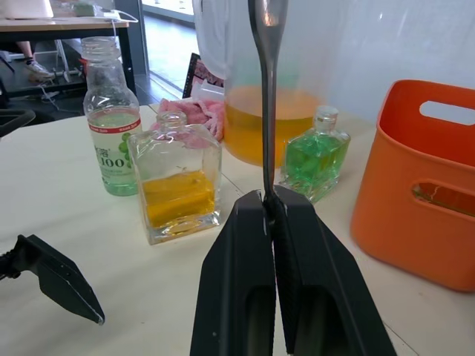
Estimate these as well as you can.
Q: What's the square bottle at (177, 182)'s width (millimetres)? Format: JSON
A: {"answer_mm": 90}
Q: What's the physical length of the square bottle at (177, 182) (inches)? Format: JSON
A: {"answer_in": 5.8}
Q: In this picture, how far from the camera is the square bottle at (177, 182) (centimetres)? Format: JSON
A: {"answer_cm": 31.8}
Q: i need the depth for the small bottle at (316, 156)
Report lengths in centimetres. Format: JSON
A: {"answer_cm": 38.5}
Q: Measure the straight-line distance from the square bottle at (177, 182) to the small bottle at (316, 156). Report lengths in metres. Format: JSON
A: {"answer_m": 0.186}
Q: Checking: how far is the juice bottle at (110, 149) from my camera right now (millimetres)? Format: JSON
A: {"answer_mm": 370}
